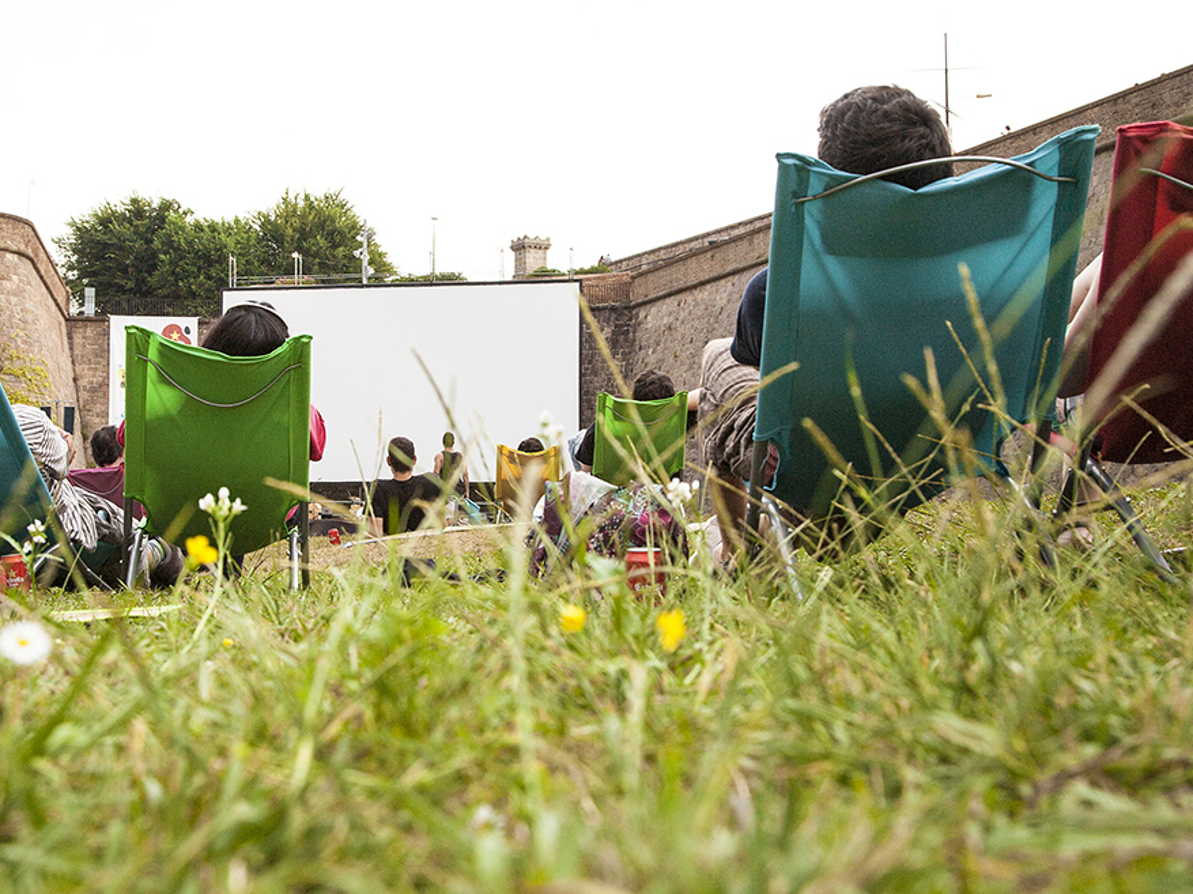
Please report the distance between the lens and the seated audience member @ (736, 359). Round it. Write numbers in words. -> Two hundred forty-nine centimetres
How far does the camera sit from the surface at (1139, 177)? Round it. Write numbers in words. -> One hundred eighty-nine centimetres
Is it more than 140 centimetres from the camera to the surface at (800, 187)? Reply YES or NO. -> YES
